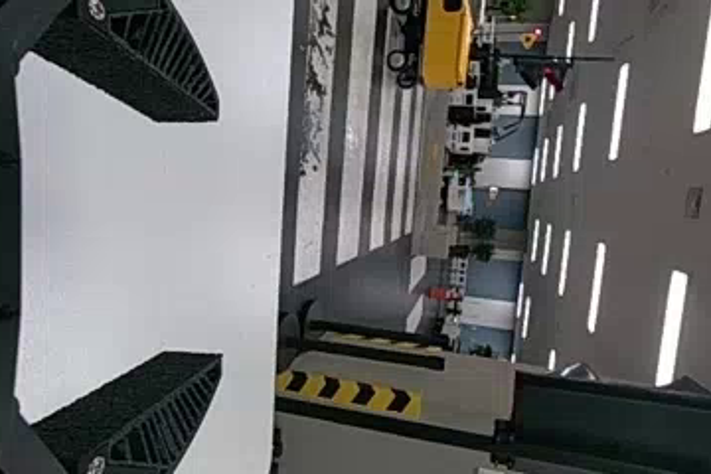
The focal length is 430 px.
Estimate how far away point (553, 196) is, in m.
9.84
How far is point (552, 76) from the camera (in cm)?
584.2
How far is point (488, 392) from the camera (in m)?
2.33
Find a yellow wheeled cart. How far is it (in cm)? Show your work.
Pixel: (447, 44)
Endpoints: (404, 42), (469, 46)
Apparent size = sqrt((469 - 404)^2 + (46 - 42)^2) = 65 px
Actual size ≈ 60.8 cm
Depth = focal length * actual size / apparent size = 430 * 60.8 / 65 = 402.2 cm
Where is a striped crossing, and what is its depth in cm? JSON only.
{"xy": [348, 188], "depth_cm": 323.7}
